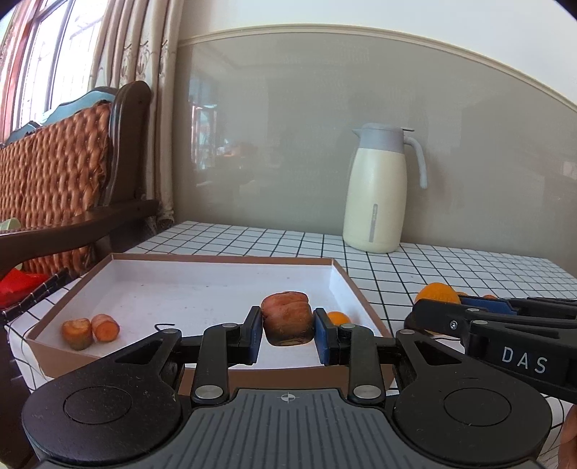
Query: Estimate the real-world distance between the spot at pixel column 370, row 126 and the spot at pixel column 239, row 341.
Result: Roughly 52 cm.
Query: What is the distance between the camera and the spot at pixel column 136, row 46?
Result: Roughly 53 cm.
Query: Depth of the spot at pixel column 378, row 157 from the viewer?
Result: Roughly 50 cm.
Query: Quick one: the spot at pixel column 136, row 269 or the spot at pixel column 239, row 341, which is farther out from the camera?
Result: The spot at pixel column 136, row 269.
